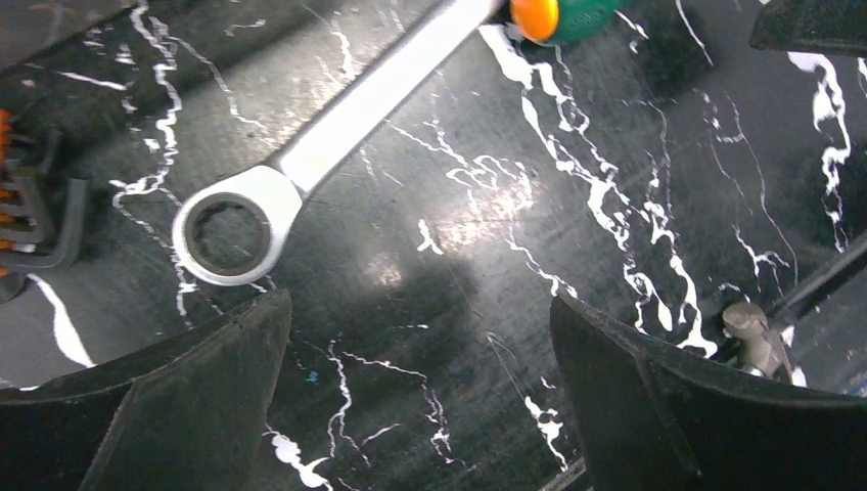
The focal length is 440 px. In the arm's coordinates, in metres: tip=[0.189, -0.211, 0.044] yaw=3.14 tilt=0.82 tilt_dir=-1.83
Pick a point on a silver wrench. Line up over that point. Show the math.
Silver wrench: pixel (272, 188)
Where the gripper would land: (399, 286)
Error right in the picture ≈ -0.047 m
Error up in the picture ≈ 0.038 m
Picture right, in the arm's axes = (cos(yaw), sin(yaw)) = (cos(3.14), sin(3.14)) = (-1.000, 0.002)
Picture up, in the arm's axes = (-sin(yaw), cos(yaw)) = (-0.002, -1.000)
Move = error right × picture right + error up × picture up = -0.047 × (-1.000, 0.002) + 0.038 × (-0.002, -1.000) = (0.047, -0.038) m
Goal = tip + move = (0.189, -0.211) + (0.047, -0.038) = (0.236, -0.249) m
Distance to move = √(0.047² + (-0.038)²) = 0.060 m
Already lined up (within 0.02 m)? 0.060 ≥ 0.02, so no
